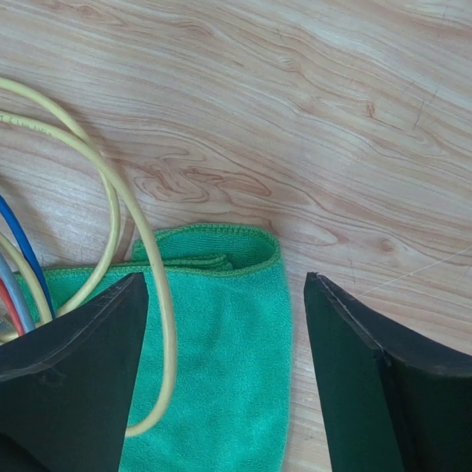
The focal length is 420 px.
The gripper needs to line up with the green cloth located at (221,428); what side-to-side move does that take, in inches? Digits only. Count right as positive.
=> -0.1
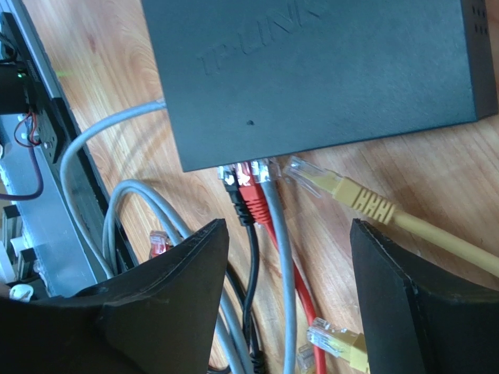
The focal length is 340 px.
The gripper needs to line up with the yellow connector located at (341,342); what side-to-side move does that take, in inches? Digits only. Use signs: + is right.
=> +0.9
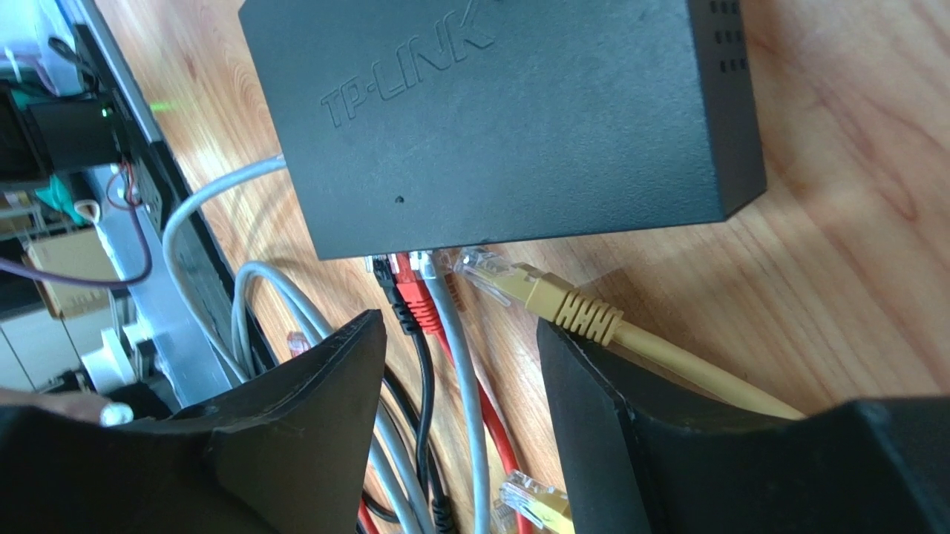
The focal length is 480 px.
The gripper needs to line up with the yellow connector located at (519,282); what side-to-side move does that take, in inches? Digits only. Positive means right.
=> +0.6
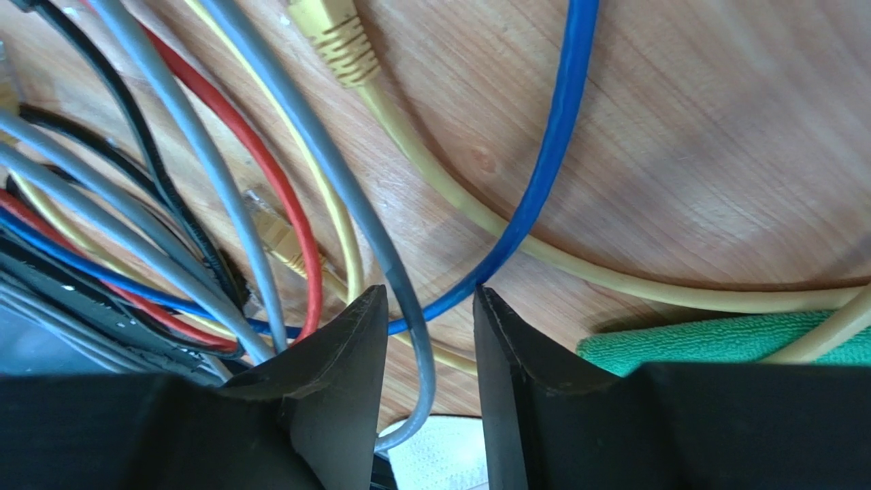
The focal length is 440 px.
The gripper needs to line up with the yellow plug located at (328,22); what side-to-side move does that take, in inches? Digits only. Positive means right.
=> -0.9
